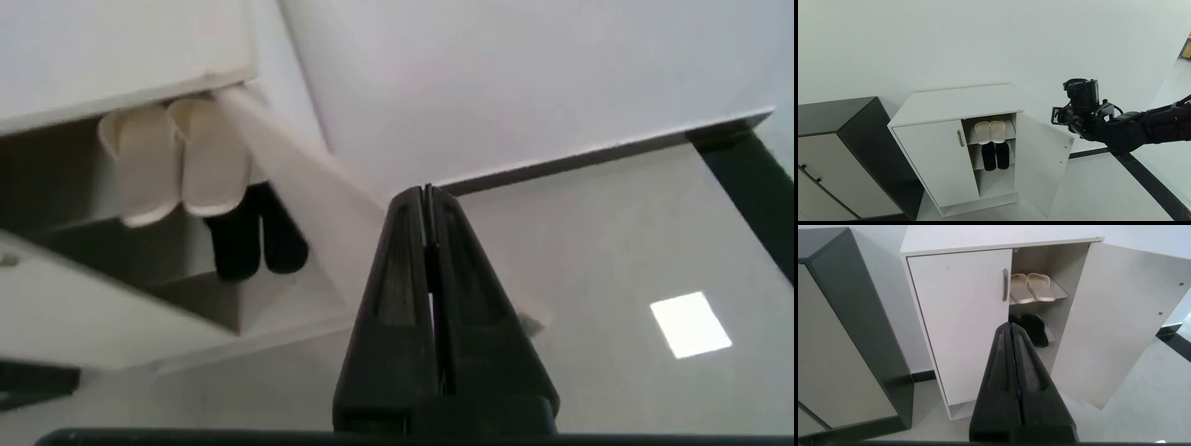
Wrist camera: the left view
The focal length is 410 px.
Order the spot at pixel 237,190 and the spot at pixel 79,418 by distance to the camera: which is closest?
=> spot at pixel 237,190
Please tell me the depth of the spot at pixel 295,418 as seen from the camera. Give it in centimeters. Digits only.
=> 89.8
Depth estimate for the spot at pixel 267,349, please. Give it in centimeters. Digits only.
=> 95.8
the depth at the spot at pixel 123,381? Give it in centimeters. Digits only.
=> 97.5
